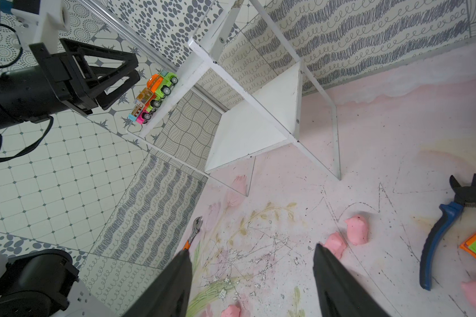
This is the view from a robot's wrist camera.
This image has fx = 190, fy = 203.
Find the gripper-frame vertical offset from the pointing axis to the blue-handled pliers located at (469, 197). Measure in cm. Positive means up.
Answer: -7.0
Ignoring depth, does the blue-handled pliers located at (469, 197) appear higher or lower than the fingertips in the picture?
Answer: higher
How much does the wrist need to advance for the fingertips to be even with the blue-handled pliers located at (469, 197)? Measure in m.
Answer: 0.131
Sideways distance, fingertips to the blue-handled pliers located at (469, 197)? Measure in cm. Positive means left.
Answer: -27.8
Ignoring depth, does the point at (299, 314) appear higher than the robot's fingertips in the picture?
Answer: no
